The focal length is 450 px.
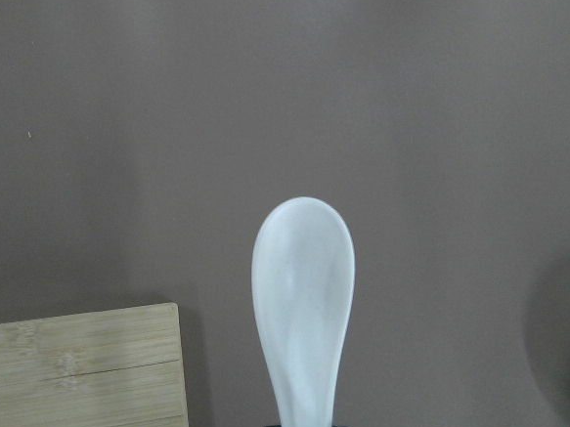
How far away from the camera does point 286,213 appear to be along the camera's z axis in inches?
7.43

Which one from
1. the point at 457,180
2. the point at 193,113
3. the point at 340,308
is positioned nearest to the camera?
the point at 340,308

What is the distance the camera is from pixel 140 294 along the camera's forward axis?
0.915 feet

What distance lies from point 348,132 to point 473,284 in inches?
5.37

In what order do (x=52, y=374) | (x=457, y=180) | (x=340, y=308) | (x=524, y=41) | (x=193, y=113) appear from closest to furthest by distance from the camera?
(x=340, y=308), (x=52, y=374), (x=193, y=113), (x=457, y=180), (x=524, y=41)

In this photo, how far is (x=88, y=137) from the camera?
29.1cm

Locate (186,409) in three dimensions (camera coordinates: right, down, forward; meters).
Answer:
(-0.056, 0.112, 0.258)

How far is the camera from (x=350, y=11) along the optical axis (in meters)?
0.341

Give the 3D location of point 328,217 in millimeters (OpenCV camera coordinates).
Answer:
(28, 2, 291)

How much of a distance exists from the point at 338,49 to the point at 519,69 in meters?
0.145

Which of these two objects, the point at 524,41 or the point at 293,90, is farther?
the point at 524,41

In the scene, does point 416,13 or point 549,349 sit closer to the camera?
point 549,349

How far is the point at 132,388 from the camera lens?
25.4cm

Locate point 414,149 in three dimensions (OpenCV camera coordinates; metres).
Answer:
(0.093, -0.046, 0.328)

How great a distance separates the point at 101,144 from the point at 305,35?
6.43 inches

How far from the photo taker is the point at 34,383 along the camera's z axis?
0.809ft

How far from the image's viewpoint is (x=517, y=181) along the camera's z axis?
337 mm

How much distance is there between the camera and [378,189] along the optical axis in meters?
0.318

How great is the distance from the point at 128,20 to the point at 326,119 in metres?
0.153

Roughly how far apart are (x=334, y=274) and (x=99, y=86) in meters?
0.216

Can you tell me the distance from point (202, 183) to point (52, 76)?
0.121 meters

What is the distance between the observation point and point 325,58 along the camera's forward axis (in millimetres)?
330

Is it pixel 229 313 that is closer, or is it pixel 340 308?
pixel 340 308
